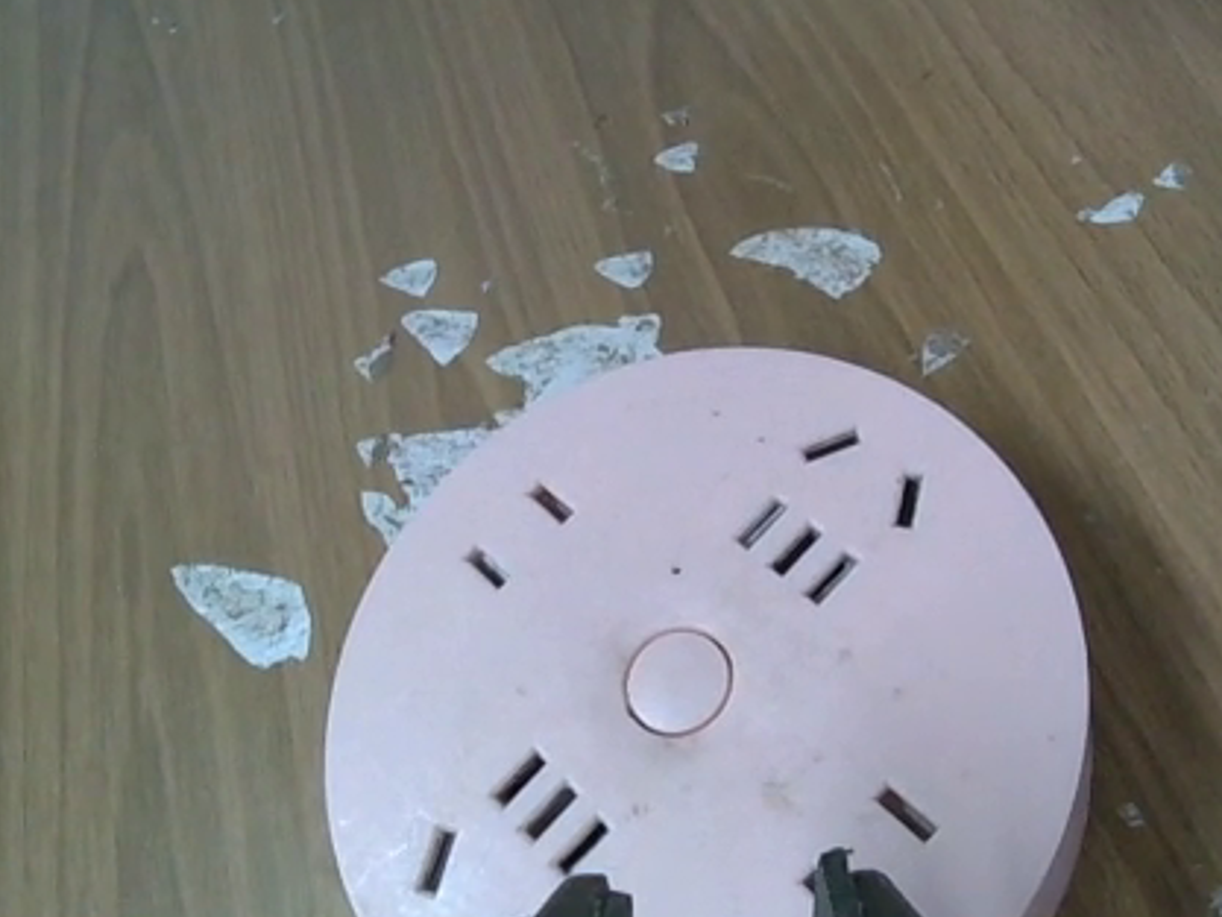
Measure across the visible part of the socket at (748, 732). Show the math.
Actual size ≈ 9.7 cm
Endpoints: (329, 732), (1085, 732)
Size in the image = 1085 - 329 = 756 px
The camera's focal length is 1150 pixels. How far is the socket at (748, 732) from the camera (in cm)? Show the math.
Depth = focal length × actual size / size in the image = 1150 × 9.7 / 756 = 14.8 cm
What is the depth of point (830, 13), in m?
0.231
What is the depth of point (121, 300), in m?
0.252
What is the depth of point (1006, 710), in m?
0.132
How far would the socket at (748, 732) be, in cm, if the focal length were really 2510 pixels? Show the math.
Depth = focal length × actual size / size in the image = 2510 × 9.7 / 756 = 32.2 cm
